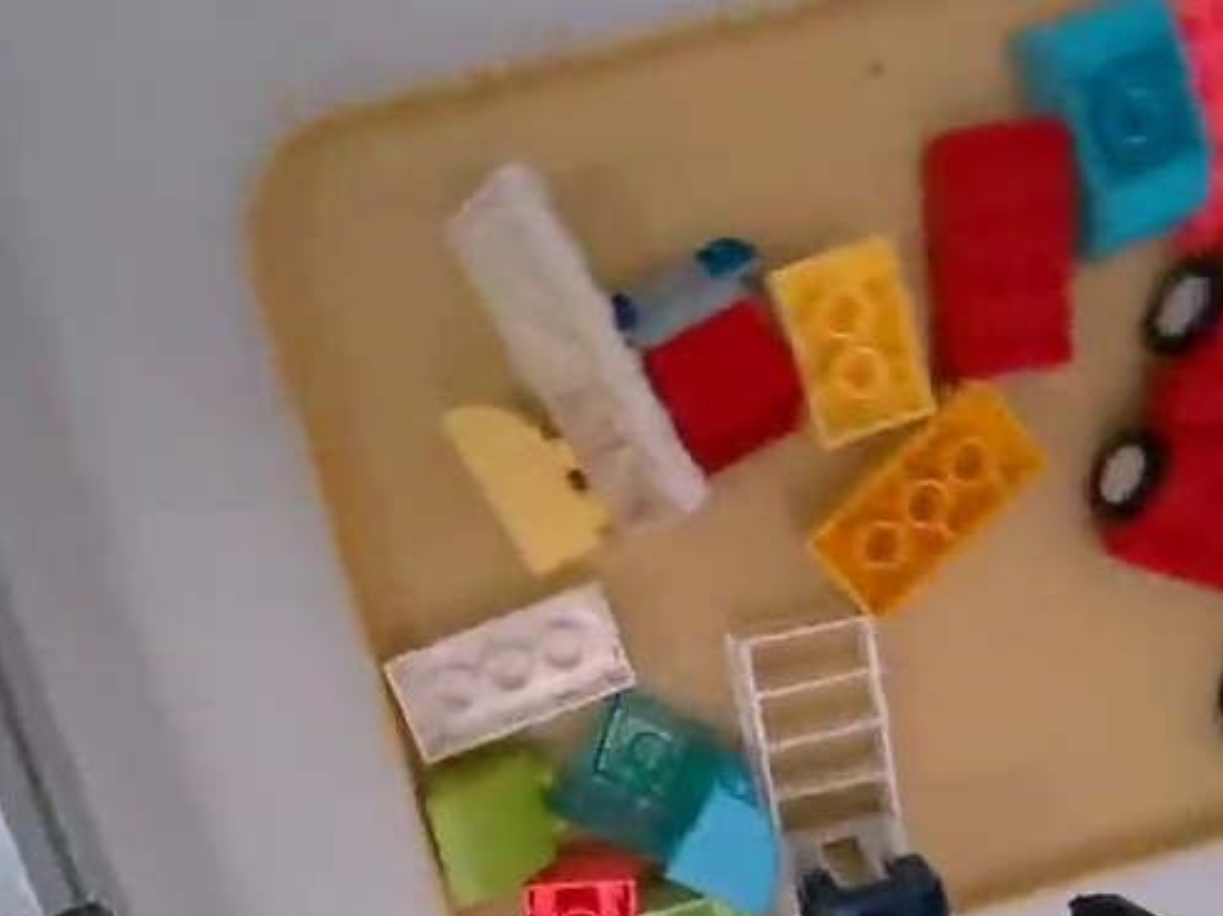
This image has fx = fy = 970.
### Distance, the yellow brick at (850, 342) to the orange brick at (932, 496)? No need to be exact. Write numbers in words.
Five centimetres.

### Could a parallel gripper set to 8 centimetres close around the yellow brick at (850, 342)?
Yes.

### What is the longest measurement of the yellow brick at (850, 342)? No need to be exact. Write numbers in words.
Five centimetres.

### What's the end-to-end length of the orange brick at (932, 496)? No need to be exact. Write numbers in words.
Seven centimetres.

